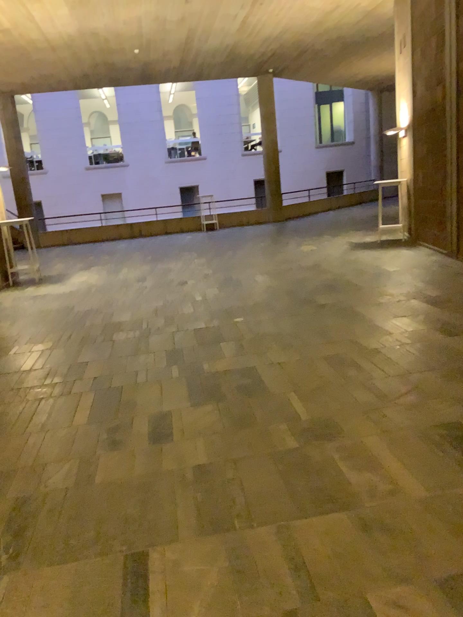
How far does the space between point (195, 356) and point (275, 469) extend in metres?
1.97

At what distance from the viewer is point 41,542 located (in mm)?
2268

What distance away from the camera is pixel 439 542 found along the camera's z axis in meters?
2.03

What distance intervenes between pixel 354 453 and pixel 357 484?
29cm

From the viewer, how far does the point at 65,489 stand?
266cm

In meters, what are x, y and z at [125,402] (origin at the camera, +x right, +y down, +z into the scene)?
(-0.76, 0.73, 3.69)

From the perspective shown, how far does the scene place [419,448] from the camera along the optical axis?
270 centimetres

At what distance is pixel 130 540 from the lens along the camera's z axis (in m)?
2.21

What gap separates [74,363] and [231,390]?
5.51 feet

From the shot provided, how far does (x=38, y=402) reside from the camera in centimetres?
385

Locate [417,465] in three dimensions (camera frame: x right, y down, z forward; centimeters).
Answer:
(93, 81, 255)

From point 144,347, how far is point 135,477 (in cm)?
227

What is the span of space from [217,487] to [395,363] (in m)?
1.92

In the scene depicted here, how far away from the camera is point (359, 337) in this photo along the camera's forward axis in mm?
4504

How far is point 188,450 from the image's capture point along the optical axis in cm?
293

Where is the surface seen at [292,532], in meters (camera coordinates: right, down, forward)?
(0.26, 0.97, 2.16)

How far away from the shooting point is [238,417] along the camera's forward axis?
3.31 m

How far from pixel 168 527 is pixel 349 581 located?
813mm
